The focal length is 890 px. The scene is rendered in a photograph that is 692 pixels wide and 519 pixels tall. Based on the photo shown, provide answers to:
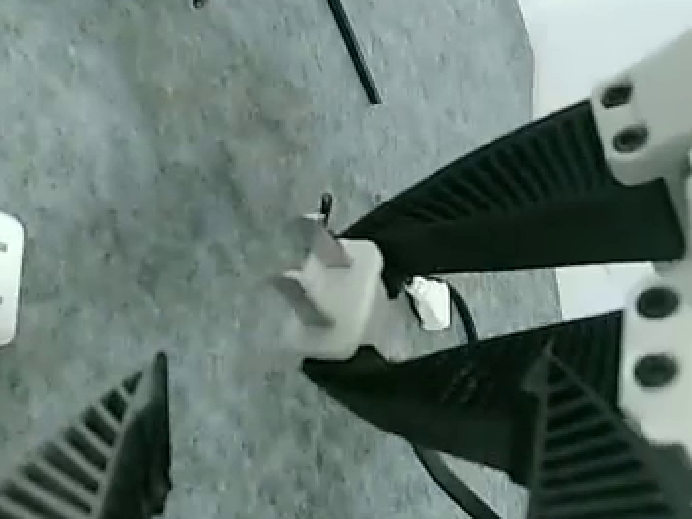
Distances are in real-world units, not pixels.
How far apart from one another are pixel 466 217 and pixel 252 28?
151 mm

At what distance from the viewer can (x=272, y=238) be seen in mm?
300

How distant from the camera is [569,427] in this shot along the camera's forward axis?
119mm

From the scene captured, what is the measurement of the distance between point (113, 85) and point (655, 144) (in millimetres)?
146

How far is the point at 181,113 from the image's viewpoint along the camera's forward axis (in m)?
0.270

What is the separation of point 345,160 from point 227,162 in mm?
80

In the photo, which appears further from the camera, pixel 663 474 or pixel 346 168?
pixel 346 168

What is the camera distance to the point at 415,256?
208 mm

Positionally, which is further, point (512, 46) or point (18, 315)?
point (512, 46)

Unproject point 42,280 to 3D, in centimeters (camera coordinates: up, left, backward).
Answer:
(-0.5, 7.4, -21.0)

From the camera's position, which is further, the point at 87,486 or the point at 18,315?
the point at 18,315

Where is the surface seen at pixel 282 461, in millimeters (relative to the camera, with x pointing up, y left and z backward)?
(-63, 20, -279)

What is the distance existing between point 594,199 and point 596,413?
72mm

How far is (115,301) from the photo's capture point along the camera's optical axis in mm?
230

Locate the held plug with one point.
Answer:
(327, 291)

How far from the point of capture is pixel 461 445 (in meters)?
0.177

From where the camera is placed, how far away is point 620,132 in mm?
180

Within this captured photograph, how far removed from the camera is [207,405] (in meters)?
0.253
